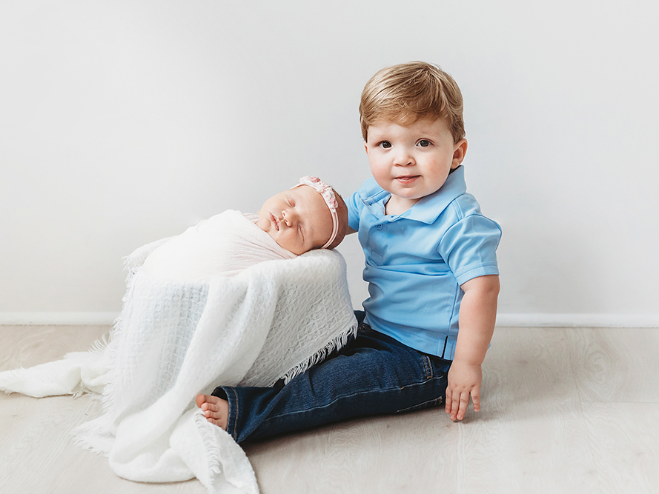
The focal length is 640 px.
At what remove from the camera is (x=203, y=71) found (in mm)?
1530

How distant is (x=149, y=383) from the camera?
1096 mm

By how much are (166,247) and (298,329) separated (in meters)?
0.29

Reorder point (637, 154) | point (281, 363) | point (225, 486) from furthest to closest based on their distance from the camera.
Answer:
point (637, 154) > point (281, 363) > point (225, 486)

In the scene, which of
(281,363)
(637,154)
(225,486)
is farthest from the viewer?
(637,154)

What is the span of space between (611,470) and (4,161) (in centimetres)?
153

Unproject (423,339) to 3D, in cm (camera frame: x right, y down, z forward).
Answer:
(18, 18, 122)

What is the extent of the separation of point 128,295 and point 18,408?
377 millimetres

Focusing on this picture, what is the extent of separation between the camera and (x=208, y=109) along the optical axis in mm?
1550

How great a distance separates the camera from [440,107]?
1112mm

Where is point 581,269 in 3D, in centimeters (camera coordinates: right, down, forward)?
(63, 6, 159)

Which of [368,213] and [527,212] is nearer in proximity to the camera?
[368,213]

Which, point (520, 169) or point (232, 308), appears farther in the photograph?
point (520, 169)

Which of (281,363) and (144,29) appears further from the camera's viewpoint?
(144,29)

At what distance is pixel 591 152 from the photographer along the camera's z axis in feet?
4.96

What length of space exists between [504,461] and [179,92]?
3.62 ft

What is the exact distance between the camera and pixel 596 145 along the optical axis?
1507 mm

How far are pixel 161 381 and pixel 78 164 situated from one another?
76 centimetres

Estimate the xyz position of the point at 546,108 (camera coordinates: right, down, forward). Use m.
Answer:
(0.51, -0.33, 1.50)

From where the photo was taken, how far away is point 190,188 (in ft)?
5.28

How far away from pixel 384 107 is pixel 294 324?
1.37 ft

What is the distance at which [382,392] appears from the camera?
115cm

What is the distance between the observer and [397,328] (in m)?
1.26
